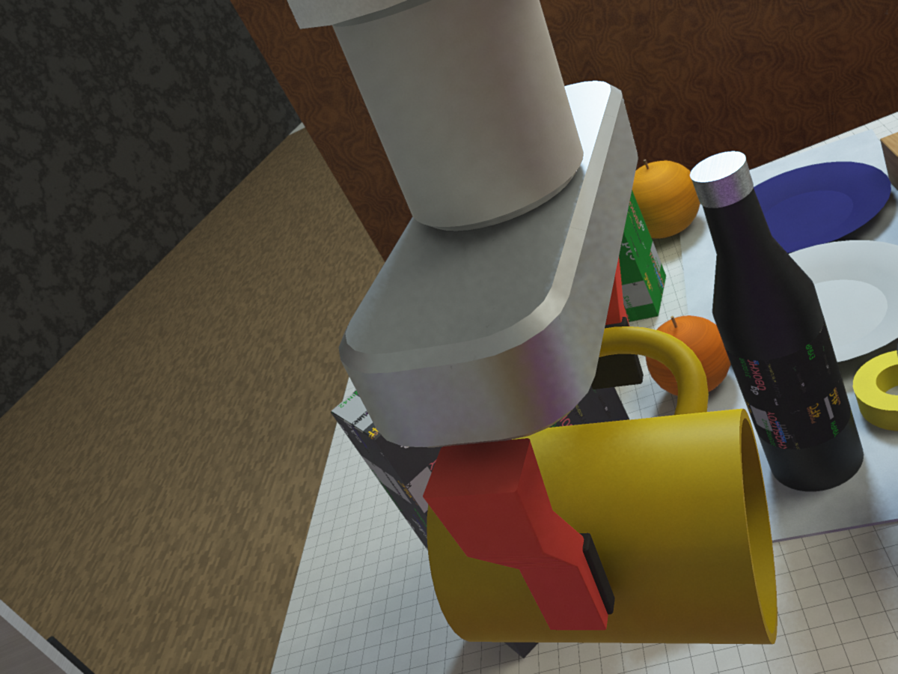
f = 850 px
Q: How far is the spot at pixel (806, 24) to the plate seen at (821, 201), in centimeters?
A: 36cm
Q: Say how far the bottle seen at (775, 337) is from the mug seen at (640, 523). Measure in centimeters.
A: 29cm
Q: Who's closer to the camera, the mug seen at (640, 523) or the bottle seen at (775, 337)?
A: the mug
Q: Verify: the spot at pixel (806, 24) has smaller depth from the camera than the plate seen at (821, 201).
A: no
Q: how much further back is the spot at pixel (582, 521) compared to the spot at pixel (515, 436)
Measure in centimeters.
A: 7cm
Q: I need to know which of the spot at pixel (75, 640) and the spot at pixel (886, 393) is farther from the camera.
A: the spot at pixel (75, 640)
